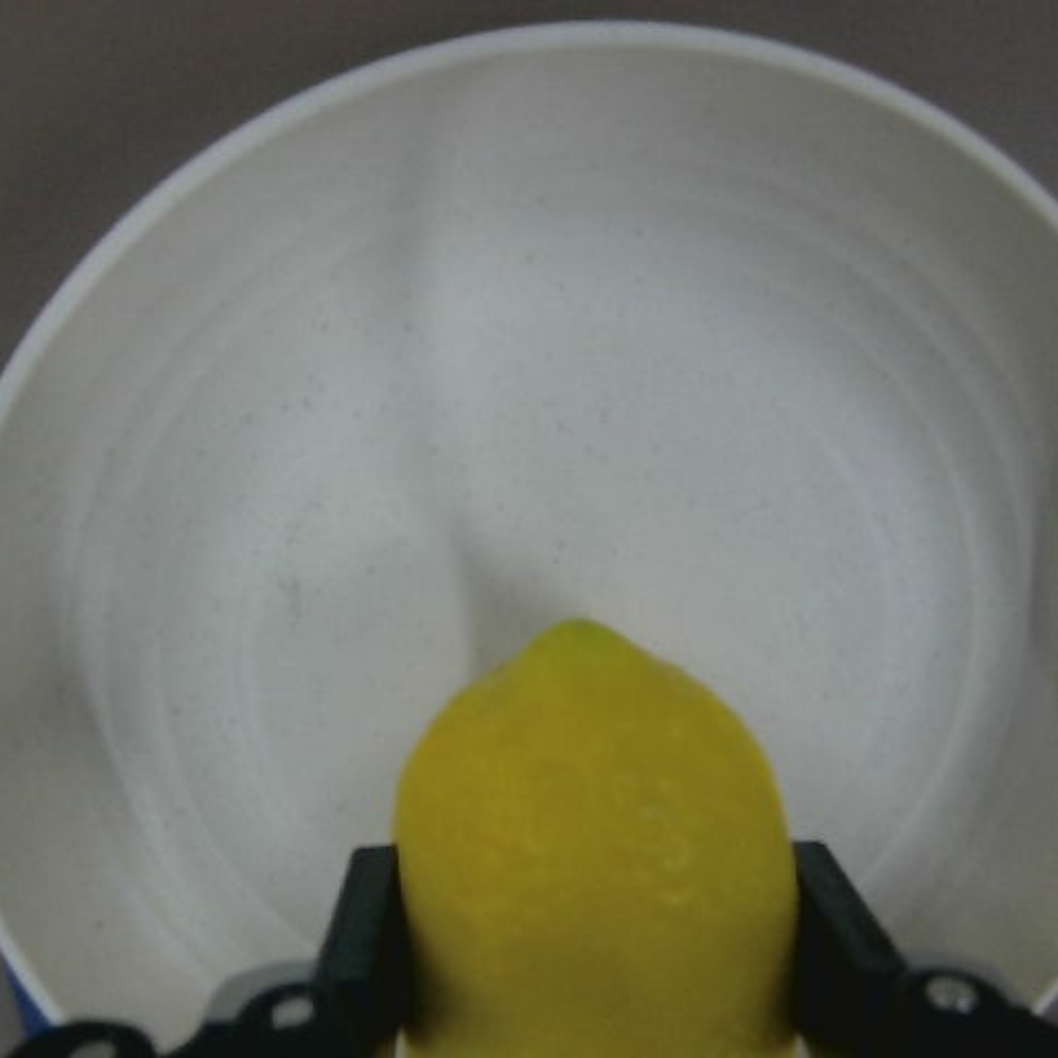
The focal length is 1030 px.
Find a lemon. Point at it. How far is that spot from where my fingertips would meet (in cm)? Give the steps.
Where the fingertips would meet: pixel (586, 898), depth: about 16.0 cm
Lemon: pixel (598, 869), depth: about 12.7 cm
Ahead = object depth - fingertip depth = 12.7 - 16.0 = -3.3 cm
Right of the fingertips: about -0.1 cm
Down from the fingertips: about -1.5 cm
Distance = sqrt(ahead^2 + right^2 + down^2) = sqrt((-3.3)^2 + (-0.1)^2 + (-1.5)^2) = 3.6 cm
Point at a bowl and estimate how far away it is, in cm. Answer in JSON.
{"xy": [666, 331], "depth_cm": 16.5}
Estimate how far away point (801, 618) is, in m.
0.181
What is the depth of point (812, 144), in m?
0.148
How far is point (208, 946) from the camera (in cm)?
17.7
